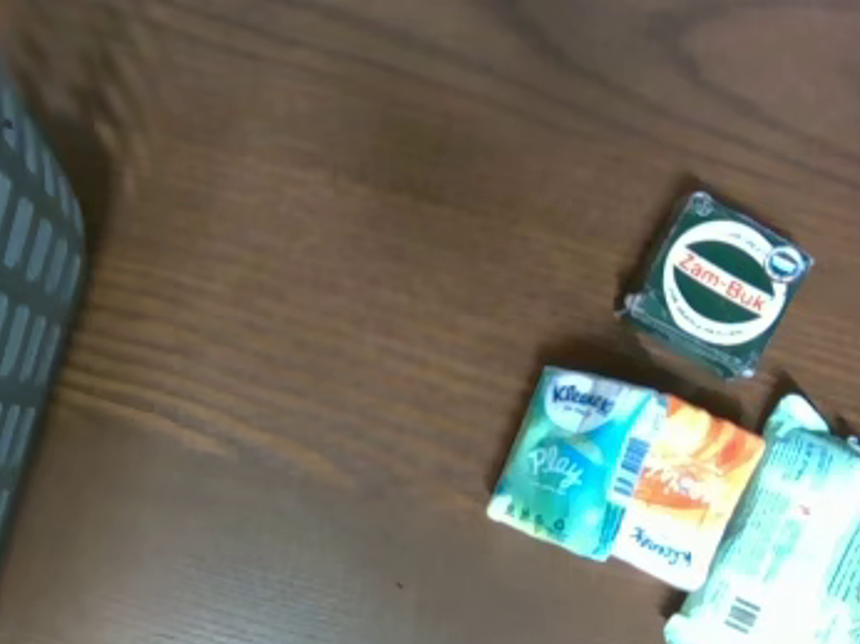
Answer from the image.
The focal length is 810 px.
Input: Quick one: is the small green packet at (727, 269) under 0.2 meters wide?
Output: yes
